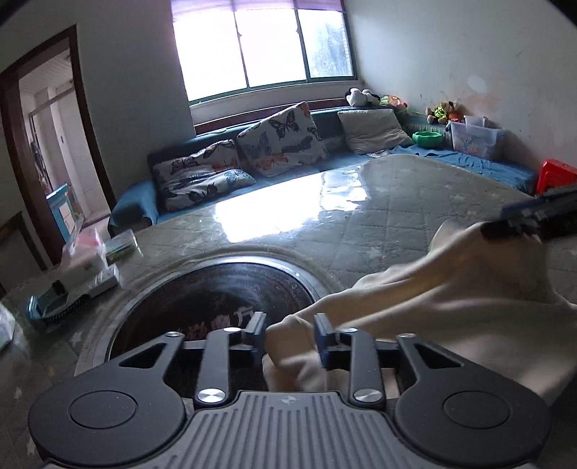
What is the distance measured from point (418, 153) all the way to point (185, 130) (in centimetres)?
177.6

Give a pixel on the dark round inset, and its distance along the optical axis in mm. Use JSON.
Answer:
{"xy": [213, 299], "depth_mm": 288}

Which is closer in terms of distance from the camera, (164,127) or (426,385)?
(426,385)

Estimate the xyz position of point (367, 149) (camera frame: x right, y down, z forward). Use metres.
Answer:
(0.627, -0.854, 2.015)

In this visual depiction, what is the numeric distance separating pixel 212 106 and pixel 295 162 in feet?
3.894

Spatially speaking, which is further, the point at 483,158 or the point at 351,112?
the point at 351,112

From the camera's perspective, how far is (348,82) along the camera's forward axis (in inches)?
105.62

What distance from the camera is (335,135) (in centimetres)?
211.8

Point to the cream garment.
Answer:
(451, 299)

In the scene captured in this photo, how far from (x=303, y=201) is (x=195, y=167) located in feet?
4.883

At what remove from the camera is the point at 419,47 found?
175.5 cm

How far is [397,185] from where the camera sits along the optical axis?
0.481 meters

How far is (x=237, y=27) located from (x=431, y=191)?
2.911 metres

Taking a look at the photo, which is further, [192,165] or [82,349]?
[192,165]

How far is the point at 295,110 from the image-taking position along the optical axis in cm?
185.8

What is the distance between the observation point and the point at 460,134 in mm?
1639

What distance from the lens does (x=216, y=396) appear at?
6.2 cm

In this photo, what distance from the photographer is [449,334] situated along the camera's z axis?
15.6cm

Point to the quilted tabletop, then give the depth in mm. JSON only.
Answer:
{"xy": [379, 224], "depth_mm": 364}

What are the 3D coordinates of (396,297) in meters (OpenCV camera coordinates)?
(0.079, 0.032, 0.186)
